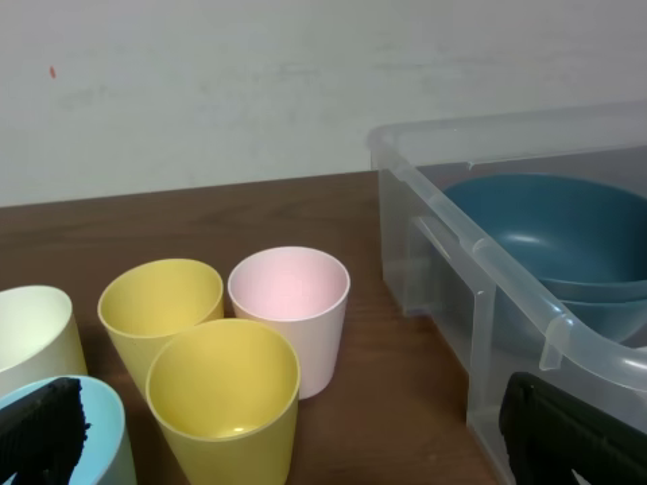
Question: If this image were displayed mirrored, would the white cup at (x=3, y=345) show up on the right or left half?
Answer: Right.

Question: Starting at the yellow cup at (x=162, y=298) in the picture, which horizontal direction leads toward the white cup at (x=3, y=345), right or left?
Answer: Left.

Question: If the pink cup at (x=290, y=280) stays put and the yellow cup at (x=162, y=298) is nudged sideways toward it, is the yellow cup at (x=162, y=298) nudged left or right?
Answer: Right.

